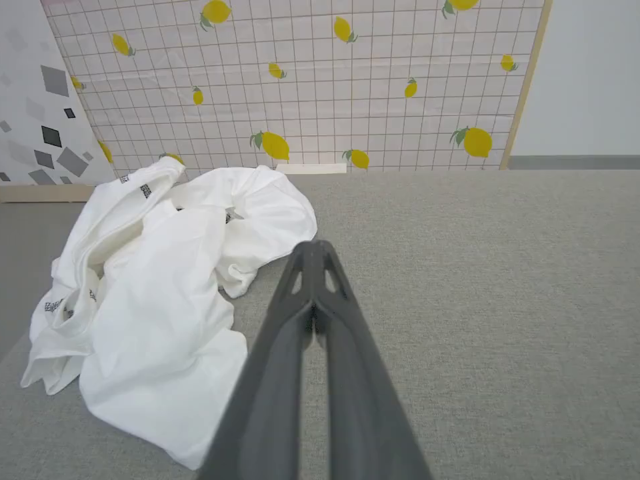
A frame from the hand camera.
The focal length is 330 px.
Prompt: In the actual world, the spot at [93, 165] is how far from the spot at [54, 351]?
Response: 1.058 m.

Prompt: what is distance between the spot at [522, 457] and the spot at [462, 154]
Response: 0.908 m.

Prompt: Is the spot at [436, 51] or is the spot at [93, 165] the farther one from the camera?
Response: The spot at [93, 165].

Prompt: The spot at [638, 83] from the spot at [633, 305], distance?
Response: 1.145 m.

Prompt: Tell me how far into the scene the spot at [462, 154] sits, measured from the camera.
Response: 0.961 m.

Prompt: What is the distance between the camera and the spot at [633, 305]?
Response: 0.263 m.

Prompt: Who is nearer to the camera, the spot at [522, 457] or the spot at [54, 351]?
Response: The spot at [522, 457].

